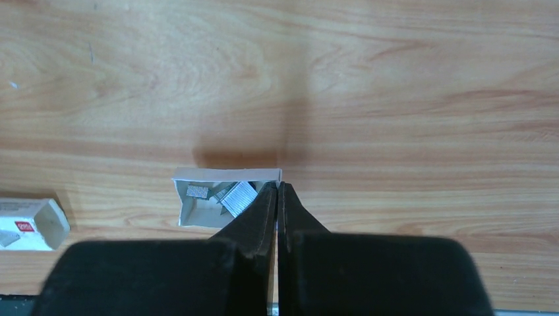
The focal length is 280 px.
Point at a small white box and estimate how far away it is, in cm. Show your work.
Pixel: (33, 222)
Endpoints: (34, 199), (34, 249)
Span in pixels = 249 - 199 = 50 px
Physical span ~ 3.1 cm
Depth = focal length * physical span / span in pixels = 280 * 3.1 / 50 = 17.4 cm
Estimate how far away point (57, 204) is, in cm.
17.4
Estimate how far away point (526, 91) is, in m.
0.14
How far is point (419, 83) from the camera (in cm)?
14.1
